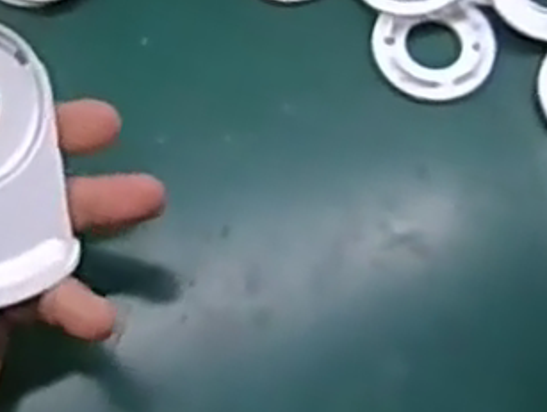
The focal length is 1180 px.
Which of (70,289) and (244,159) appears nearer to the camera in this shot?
(70,289)

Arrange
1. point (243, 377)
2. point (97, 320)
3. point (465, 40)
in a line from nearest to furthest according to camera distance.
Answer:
point (97, 320) < point (243, 377) < point (465, 40)

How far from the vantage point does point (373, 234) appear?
1.375ft

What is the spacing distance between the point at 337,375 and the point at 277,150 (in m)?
0.08

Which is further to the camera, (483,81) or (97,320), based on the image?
(483,81)

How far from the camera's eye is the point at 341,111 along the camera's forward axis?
43.5cm

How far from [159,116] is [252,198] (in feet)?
0.15

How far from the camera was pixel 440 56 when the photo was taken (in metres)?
0.44

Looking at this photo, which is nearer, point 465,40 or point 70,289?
point 70,289

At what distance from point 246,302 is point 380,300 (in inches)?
1.81

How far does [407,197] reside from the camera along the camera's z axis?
42.4cm

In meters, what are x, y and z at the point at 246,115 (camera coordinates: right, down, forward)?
(-0.010, -0.034, 0.435)

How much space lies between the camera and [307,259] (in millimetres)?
416

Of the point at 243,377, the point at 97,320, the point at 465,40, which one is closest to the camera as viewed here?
the point at 97,320

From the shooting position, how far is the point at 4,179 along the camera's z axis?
0.36 meters

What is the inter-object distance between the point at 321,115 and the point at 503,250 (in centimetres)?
8.1

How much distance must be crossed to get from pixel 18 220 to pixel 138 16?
115 millimetres

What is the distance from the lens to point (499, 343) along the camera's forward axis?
409 millimetres

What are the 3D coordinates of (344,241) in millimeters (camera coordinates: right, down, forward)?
(25, 12, 418)

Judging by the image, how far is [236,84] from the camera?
1.437 feet

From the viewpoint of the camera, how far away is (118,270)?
0.41 metres

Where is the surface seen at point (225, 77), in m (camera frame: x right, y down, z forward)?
(-0.018, -0.048, 0.438)

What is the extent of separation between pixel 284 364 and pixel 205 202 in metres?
0.06
